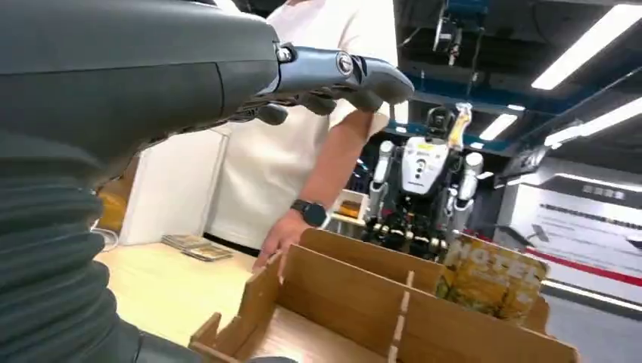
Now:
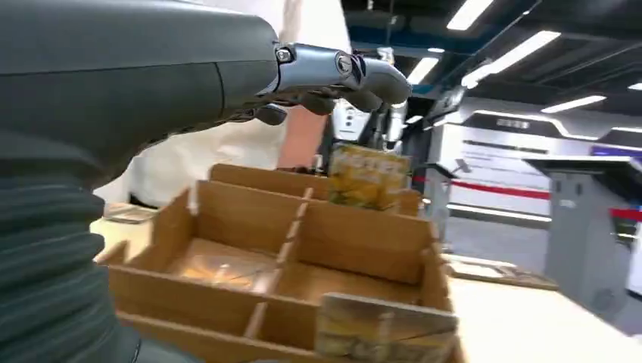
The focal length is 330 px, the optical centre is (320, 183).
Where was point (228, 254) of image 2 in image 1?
[316, 336]
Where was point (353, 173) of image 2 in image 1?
[473, 269]
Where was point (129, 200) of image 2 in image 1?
[203, 234]
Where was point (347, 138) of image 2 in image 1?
[415, 190]
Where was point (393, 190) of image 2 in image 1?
[522, 298]
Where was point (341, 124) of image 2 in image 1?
[410, 176]
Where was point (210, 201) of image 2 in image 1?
[298, 269]
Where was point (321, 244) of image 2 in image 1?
[422, 344]
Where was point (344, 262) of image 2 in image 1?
out of view
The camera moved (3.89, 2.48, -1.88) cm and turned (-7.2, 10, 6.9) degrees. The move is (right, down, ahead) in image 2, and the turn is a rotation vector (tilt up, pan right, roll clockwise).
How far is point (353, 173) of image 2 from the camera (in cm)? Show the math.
In image 1: (473, 269)
Lens distortion: small
With the camera's turn undone = (473, 269) rotated by (7.2, -10, -6.9) degrees = (411, 208)
Disparity in x = 411 - 353 = 58 px
Pixels from centre = 411 - 320 = 91 px
Depth = (focal length * move right - pixels from centre * move ahead) / disparity = (330 * 3.89 - 91 * (-1.88)) / 58 = (1283.7 - (-171.08)) / 58 = 1454.78 / 58 = 25.1 cm
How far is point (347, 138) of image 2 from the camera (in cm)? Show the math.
In image 1: (415, 190)
Lens distortion: small
With the camera's turn undone = (415, 190) rotated by (7.2, -10, -6.9) degrees = (353, 141)
Disparity in x = 353 - 347 = 6 px, too small to triangulate
Depth ≈ 216.9 cm
